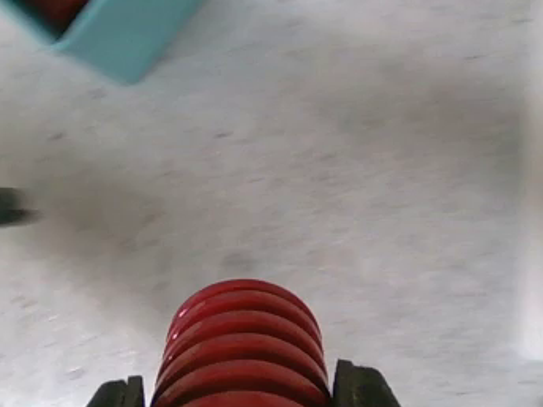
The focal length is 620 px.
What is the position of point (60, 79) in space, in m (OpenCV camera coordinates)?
(-0.120, -0.070, 0.339)

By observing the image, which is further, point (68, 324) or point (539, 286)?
point (68, 324)

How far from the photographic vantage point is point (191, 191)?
1.016ft

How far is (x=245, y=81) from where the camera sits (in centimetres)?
31.5

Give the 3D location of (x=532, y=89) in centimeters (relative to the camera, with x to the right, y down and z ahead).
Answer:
(11.7, -5.1, 28.3)

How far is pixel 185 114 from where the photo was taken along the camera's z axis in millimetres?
319

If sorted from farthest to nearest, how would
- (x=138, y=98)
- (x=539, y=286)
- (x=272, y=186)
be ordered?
1. (x=138, y=98)
2. (x=272, y=186)
3. (x=539, y=286)

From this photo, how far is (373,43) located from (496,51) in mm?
56

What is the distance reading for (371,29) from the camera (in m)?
0.306

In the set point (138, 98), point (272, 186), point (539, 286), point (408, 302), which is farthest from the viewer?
point (138, 98)

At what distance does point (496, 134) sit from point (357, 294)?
95mm

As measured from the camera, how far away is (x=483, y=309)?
0.893ft

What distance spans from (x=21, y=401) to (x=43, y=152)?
0.133 meters

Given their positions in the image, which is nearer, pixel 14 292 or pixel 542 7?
pixel 542 7

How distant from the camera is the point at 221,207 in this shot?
12.00 inches

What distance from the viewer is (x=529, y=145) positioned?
26.7cm

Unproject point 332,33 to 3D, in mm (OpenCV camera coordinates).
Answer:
(30, -85, 309)

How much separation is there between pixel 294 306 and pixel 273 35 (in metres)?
0.231

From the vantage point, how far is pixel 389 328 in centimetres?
27.9

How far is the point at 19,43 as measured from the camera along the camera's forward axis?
34.9 cm

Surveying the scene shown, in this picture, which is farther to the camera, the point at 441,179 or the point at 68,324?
the point at 68,324

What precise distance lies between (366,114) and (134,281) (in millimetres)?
141

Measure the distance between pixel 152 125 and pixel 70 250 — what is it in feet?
0.259
